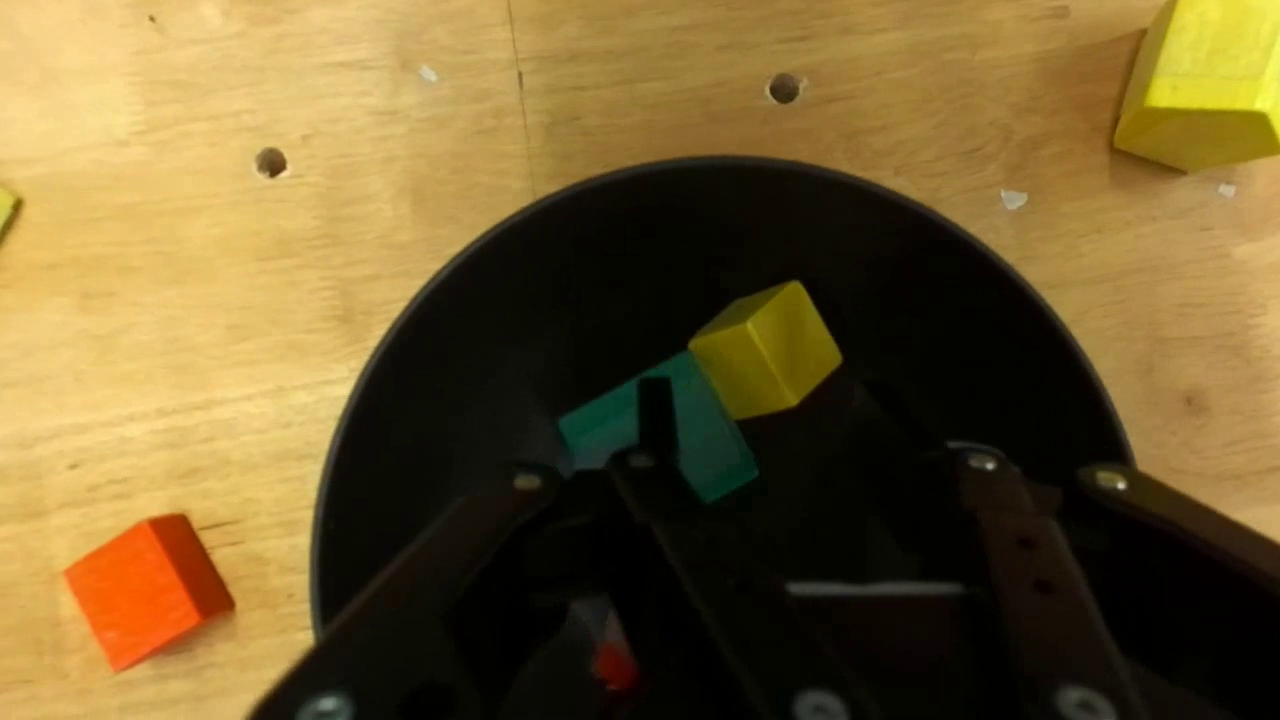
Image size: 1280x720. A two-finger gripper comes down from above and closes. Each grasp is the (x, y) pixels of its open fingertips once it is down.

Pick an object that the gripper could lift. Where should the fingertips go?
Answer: [[70, 638], [254, 531]]

